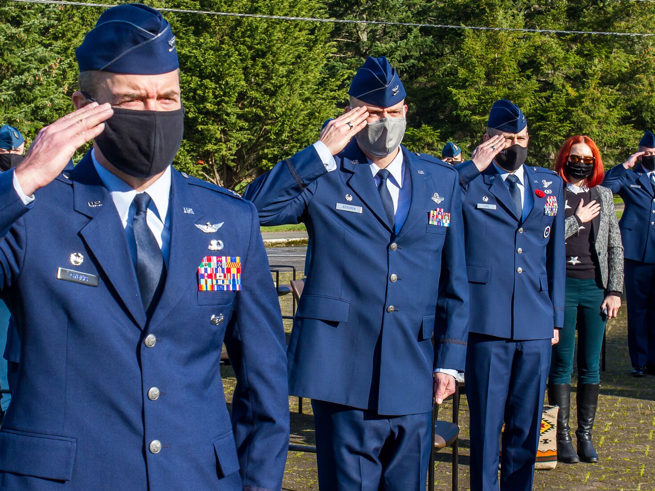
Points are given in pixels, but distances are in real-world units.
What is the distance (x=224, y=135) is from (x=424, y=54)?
11.6 meters

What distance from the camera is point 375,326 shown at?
396 centimetres

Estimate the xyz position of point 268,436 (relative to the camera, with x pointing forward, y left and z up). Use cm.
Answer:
(232, 14, -47)

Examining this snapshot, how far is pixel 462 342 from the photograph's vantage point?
164 inches

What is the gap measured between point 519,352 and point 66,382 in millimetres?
3839

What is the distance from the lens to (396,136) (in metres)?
4.03

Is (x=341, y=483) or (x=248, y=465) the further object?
(x=341, y=483)

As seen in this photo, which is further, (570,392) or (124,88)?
(570,392)

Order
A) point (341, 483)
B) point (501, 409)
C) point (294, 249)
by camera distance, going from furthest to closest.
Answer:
point (294, 249) > point (501, 409) > point (341, 483)

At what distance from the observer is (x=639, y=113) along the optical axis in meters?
46.7

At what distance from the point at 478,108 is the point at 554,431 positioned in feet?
122

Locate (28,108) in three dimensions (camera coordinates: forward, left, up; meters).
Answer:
(34.05, 10.87, 5.00)

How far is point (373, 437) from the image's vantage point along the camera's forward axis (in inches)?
153

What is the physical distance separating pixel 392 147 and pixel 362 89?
0.30 meters

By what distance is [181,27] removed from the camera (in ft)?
130

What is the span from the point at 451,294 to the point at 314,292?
0.64 metres

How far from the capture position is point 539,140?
43785 millimetres

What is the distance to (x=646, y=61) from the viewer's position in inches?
1767

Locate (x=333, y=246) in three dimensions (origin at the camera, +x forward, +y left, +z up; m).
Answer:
(3.99, -0.02, 0.00)

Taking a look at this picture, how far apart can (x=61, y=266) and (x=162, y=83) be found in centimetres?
50

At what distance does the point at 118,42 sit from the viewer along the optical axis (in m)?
2.17

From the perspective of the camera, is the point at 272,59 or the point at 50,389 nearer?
the point at 50,389

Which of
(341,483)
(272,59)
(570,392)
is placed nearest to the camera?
(341,483)
